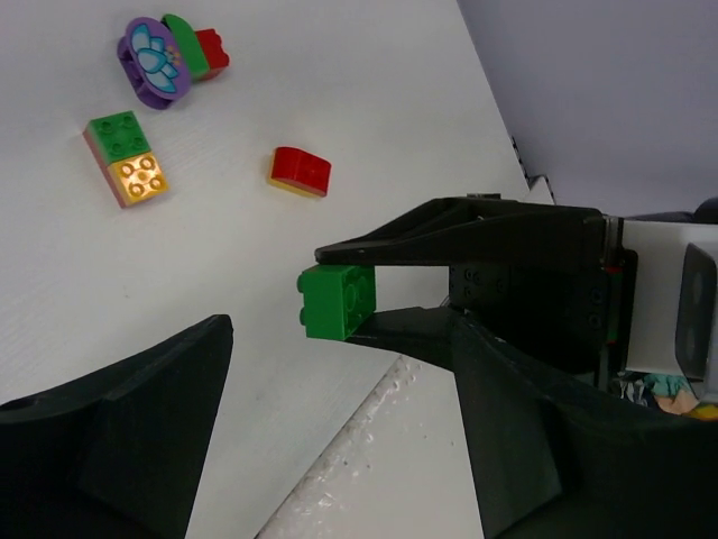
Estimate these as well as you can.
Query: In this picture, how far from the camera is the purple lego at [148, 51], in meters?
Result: 0.337 m
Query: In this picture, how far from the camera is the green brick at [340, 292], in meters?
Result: 0.191 m
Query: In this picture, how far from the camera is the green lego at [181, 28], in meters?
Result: 0.352 m
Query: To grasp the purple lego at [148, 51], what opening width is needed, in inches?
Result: 1.8 in
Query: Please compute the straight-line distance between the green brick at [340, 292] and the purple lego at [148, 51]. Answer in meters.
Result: 0.280 m
